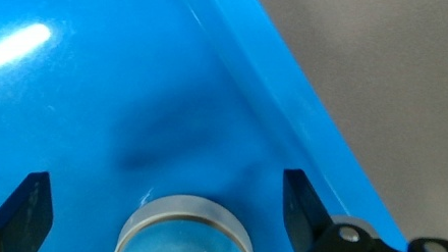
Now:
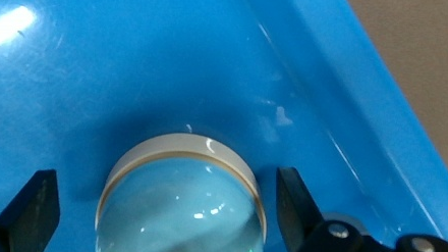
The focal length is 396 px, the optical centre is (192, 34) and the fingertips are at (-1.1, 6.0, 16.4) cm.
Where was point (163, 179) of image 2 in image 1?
[170, 239]
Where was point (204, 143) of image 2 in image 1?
[202, 205]
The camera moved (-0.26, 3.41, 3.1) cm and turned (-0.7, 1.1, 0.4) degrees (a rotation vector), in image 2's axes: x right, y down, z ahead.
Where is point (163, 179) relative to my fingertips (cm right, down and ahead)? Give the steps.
Match in image 1: (170, 239)
Lens distortion: small
Corrected for the turn = (170, 239) rotated by (0.7, -1.1, -0.4) degrees = (164, 233)
Disparity in y = 233 - 179 = 54 px
Pixels from centre = 233 - 34 = 199 px
Depth = (focal length * move down - pixels from centre * move ahead) / disparity = (396 * 3.41 - 199 * 3.1) / 54 = (1350.36 - 616.9) / 54 = 733.46 / 54 = 13.6 cm
Right of the camera = (x - centre x) * depth / focal length = (163 - 192) * 13.6 / 396 = -1.0 cm
Down from the camera = (y - centre y) * depth / focal length = (179 - 34) * 13.6 / 396 = 5.0 cm
Offset = (right, down, depth) - fingertips = (-1.0, 5.0, 13.6) - (-1.1, 6.0, 16.4) = (0.1, -1.0, -2.8) cm
Between the fingers? maybe
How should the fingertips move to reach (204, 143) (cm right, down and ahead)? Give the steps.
Match in image 1: (202, 205)
Lens distortion: small
Corrected for the turn = (202, 205) rotated by (0.7, -1.1, -0.4) degrees = (196, 199)
Disparity in y = 199 - 143 = 56 px
Pixels from centre = 199 - 34 = 165 px
Depth = (focal length * move down - pixels from centre * move ahead) / disparity = (396 * 3.41 - 165 * 3.1) / 56 = (1350.36 - 511.5) / 56 = 838.86 / 56 = 15.0 cm
Right of the camera = (x - centre x) * depth / focal length = (204 - 192) * 15.0 / 396 = 0.5 cm
Down from the camera = (y - centre y) * depth / focal length = (143 - 34) * 15.0 / 396 = 4.1 cm
Offset = (right, down, depth) - fingertips = (0.5, 4.1, 15.0) - (-1.1, 6.0, 16.4) = (1.6, -1.9, -1.4) cm
Between the fingers? no
